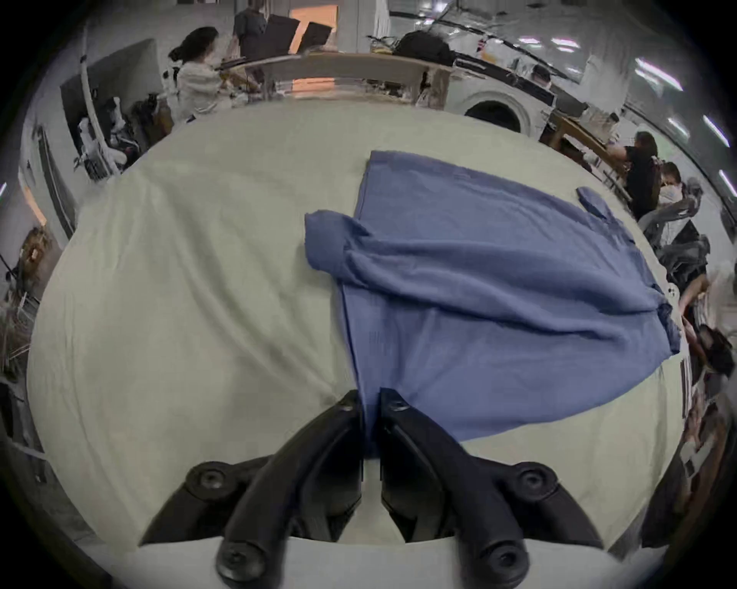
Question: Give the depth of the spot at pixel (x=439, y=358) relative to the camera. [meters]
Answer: Approx. 0.138 meters.

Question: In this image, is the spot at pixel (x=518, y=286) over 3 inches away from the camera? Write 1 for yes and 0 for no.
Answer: 1

